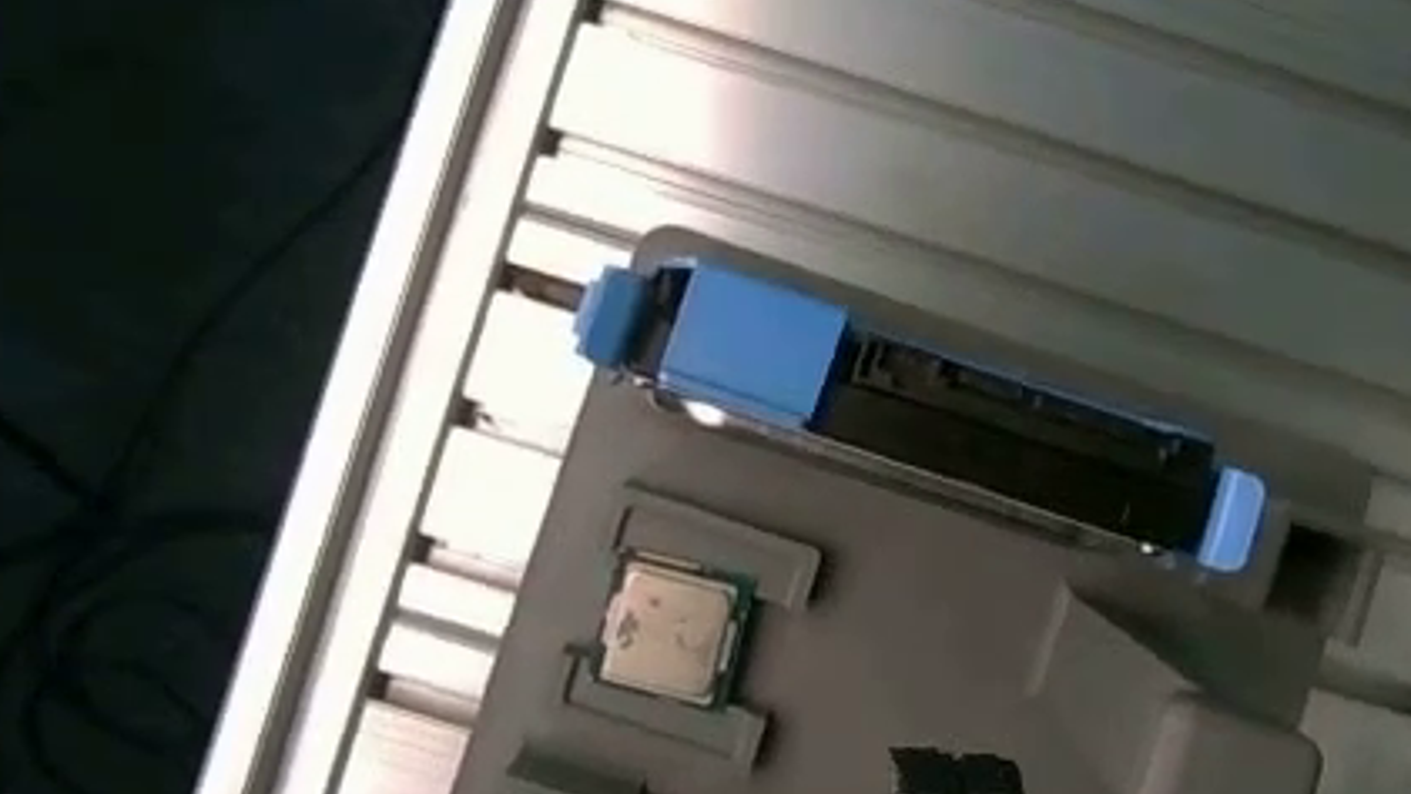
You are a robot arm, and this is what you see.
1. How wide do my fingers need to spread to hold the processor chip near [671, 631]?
About 3.5 centimetres.
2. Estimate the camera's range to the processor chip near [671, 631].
Maybe 35.2 centimetres.
